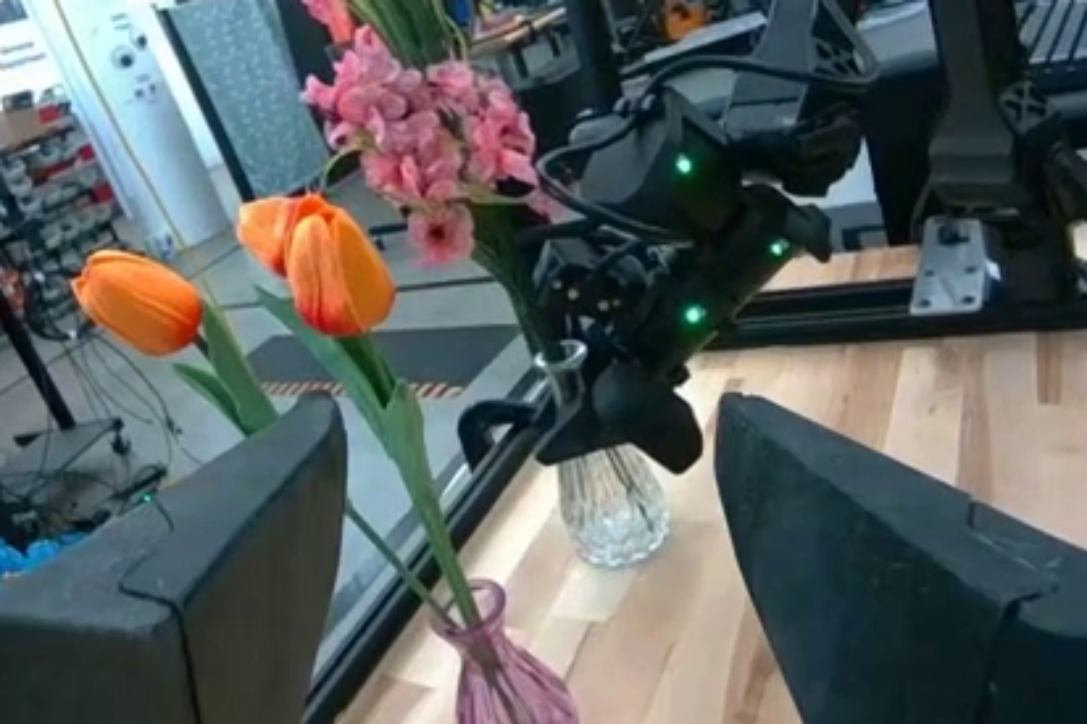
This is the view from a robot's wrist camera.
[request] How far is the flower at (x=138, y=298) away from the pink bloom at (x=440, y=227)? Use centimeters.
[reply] About 17.0 centimeters.
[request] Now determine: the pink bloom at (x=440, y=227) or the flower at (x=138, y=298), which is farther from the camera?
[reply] The pink bloom.
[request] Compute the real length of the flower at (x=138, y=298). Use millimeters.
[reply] About 45 millimeters.
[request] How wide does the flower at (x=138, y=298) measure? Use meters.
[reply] About 0.029 meters.
